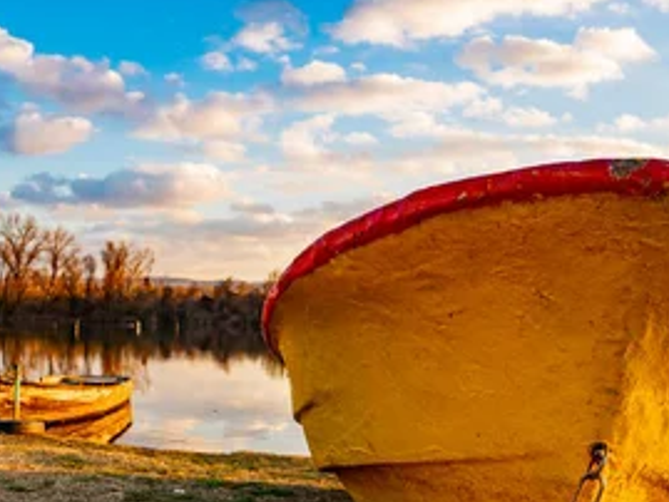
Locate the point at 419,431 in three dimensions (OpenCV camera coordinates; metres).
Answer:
(0.40, 0.85, 3.85)

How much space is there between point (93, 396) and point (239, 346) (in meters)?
37.7

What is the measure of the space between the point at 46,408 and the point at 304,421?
14965mm

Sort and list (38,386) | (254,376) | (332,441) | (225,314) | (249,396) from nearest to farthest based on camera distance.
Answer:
(332,441)
(38,386)
(249,396)
(254,376)
(225,314)

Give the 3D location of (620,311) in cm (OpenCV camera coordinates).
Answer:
(105, 23, 302)

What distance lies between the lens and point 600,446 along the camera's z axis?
318cm

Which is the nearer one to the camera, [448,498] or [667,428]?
[667,428]

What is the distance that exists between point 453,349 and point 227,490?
6303 millimetres

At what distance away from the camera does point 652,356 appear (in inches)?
122

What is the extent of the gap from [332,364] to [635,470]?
1.61 meters

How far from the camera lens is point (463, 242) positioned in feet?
10.2

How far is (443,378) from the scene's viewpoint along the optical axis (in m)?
3.60

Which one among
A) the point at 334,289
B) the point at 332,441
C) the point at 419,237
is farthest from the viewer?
the point at 332,441

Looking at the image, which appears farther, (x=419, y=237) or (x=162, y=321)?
(x=162, y=321)

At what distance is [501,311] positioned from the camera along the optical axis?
3266 mm

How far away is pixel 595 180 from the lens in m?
2.69

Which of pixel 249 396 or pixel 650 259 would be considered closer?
pixel 650 259

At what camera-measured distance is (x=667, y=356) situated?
3118mm

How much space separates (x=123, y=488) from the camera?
910 cm

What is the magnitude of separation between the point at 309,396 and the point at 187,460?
8565mm

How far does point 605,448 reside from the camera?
3176 millimetres

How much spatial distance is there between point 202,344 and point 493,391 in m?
58.2

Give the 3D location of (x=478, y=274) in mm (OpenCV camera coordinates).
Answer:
(561, 96, 3207)
